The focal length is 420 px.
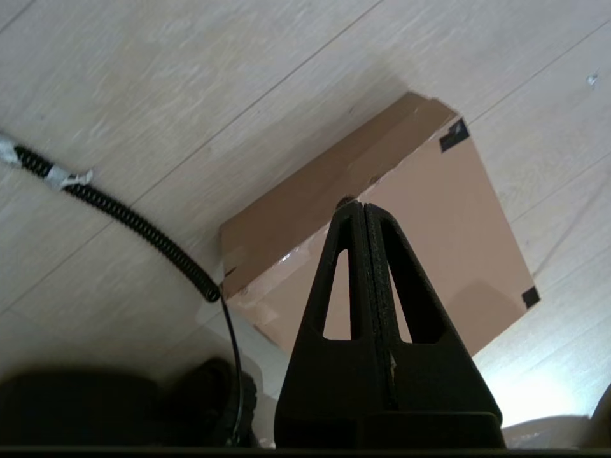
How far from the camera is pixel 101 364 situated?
617 millimetres

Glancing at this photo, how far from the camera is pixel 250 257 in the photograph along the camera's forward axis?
0.45 m

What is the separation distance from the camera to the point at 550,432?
958mm

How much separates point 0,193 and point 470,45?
56.3cm

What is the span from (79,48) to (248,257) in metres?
0.27

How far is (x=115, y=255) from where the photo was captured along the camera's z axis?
539 mm

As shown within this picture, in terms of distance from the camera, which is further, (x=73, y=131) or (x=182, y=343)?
(x=182, y=343)

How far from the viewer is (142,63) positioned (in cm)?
43.2

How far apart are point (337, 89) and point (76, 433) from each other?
0.53 m

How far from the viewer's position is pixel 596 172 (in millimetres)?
600

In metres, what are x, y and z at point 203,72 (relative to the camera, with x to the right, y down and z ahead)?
(-0.108, -0.167, 0.446)

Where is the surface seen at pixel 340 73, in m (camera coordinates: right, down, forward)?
(0.040, -0.176, 0.466)

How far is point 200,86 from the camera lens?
0.45 meters

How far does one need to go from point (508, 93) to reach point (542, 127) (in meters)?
0.08

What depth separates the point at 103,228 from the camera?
518mm

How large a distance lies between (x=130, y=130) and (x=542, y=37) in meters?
0.49

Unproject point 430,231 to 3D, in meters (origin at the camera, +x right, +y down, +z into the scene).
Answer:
(0.145, 0.002, 0.470)

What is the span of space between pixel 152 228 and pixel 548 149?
54.7cm

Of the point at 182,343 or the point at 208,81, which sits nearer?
the point at 208,81

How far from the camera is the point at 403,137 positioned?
0.43 metres
